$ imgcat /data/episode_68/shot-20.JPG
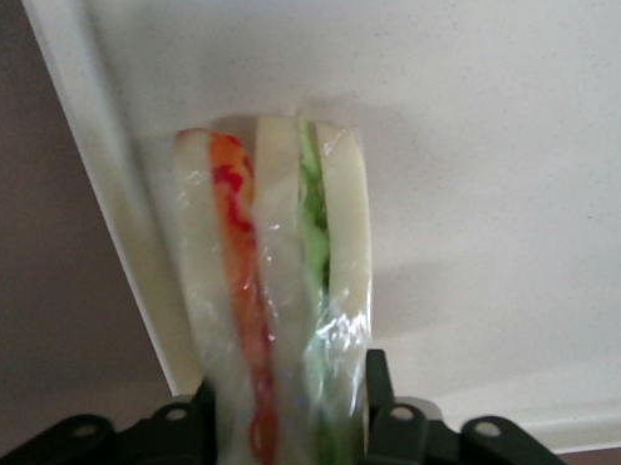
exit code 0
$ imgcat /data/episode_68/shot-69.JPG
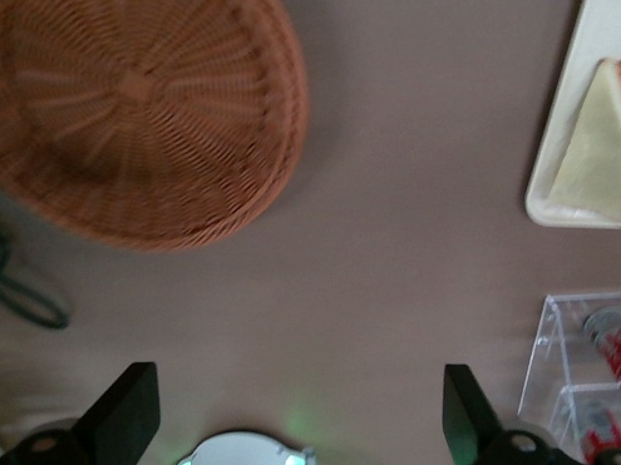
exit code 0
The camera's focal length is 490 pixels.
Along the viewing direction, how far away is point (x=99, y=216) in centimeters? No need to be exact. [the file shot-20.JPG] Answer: 17
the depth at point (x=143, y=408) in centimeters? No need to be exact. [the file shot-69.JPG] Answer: 14
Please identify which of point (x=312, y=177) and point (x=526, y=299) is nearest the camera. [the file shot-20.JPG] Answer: point (x=312, y=177)
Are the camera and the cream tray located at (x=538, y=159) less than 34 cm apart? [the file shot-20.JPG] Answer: yep
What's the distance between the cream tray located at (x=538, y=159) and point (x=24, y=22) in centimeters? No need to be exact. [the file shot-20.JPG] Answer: 16
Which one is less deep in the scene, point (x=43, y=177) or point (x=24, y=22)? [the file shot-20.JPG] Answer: point (x=24, y=22)
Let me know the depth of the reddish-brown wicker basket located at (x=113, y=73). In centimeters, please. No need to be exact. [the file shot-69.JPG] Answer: 42
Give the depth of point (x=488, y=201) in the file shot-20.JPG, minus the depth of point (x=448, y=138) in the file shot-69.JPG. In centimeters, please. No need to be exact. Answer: -29
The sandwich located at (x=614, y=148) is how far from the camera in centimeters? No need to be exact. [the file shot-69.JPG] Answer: 40
